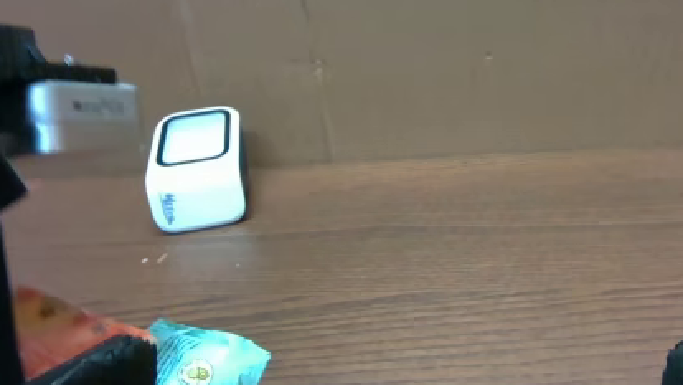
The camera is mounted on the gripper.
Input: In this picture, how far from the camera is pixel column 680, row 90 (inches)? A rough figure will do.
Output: 21
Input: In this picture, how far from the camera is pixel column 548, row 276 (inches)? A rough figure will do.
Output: 16
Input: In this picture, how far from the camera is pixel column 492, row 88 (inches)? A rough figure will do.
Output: 23
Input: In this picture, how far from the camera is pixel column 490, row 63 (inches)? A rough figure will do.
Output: 22
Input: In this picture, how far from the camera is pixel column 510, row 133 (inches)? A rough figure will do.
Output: 24
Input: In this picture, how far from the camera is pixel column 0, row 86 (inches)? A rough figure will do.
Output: 7
